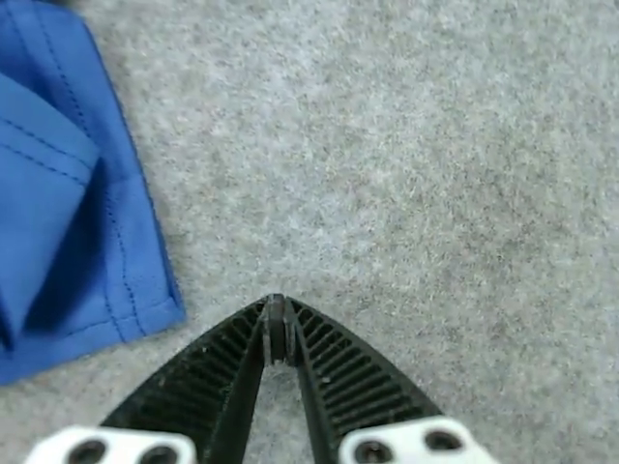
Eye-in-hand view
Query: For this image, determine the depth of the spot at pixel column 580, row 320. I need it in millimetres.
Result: 158
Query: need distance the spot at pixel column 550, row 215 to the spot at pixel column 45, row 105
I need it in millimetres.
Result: 166
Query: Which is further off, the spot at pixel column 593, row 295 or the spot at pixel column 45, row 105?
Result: spot at pixel column 593, row 295
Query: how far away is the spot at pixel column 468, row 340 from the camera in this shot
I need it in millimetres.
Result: 150
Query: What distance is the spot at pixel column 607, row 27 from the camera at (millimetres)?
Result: 173
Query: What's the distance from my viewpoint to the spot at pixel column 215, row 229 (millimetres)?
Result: 142
